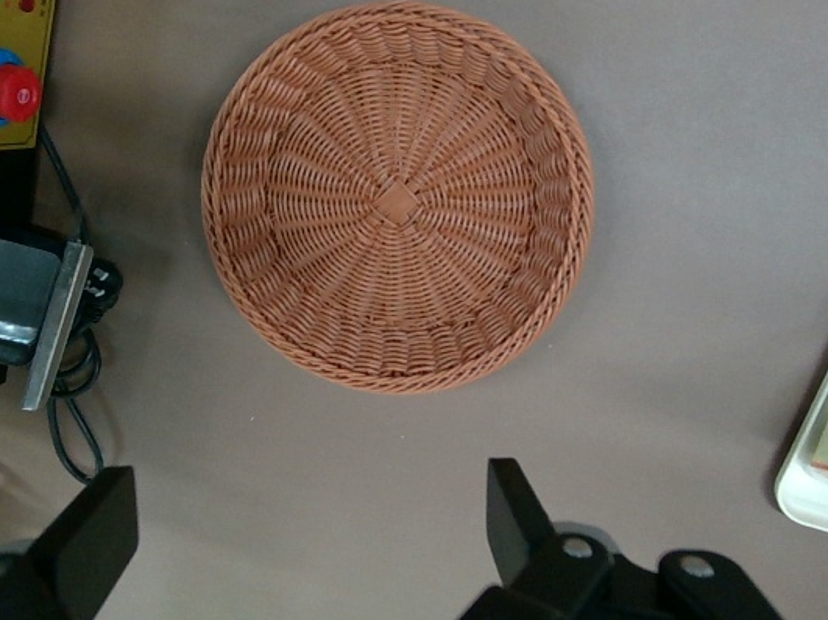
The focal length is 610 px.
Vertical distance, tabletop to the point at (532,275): 31 millimetres.
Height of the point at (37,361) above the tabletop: 82 millimetres.
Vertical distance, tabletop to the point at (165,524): 0 millimetres.
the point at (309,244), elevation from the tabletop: 15 millimetres.
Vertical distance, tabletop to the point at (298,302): 24 millimetres.
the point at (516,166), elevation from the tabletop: 16 millimetres.
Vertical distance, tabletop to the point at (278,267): 19 millimetres.
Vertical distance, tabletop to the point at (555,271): 53 millimetres.
